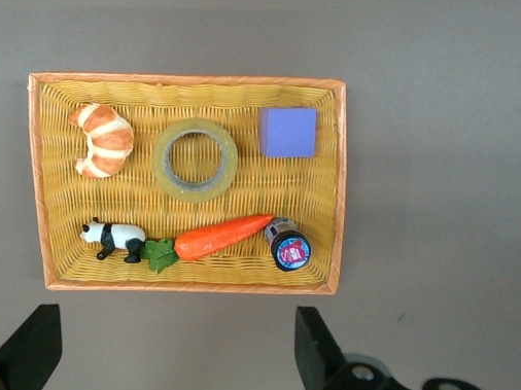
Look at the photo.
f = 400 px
Prompt: Euclidean distance, fingertips → the purple block at <288, 132>?
Response: 0.377m.

Prompt: Find which of the tape at <196, 160> and the small dark jar at <286, 243> is closer to the robot's fingertips.
Response: The small dark jar.

Prompt: In this wrist-cam shot, is the croissant at <104, 139> on the left or the right side of the fingers?
Response: Left.

Prompt: Please report the distance between the fingertips and the tray at <40, 185>.
Response: 0.407m.

Prompt: How far must the jaws travel forward to reach the level of the toy panda at <113, 236>?
Response: 0.388m.

Prompt: Sideways, where's the carrot at <220, 234> compared to the fingertips?
Response: Right 0.035m.

Prompt: Please report the distance between the lens and the carrot at <220, 234>.
Response: 0.558m.

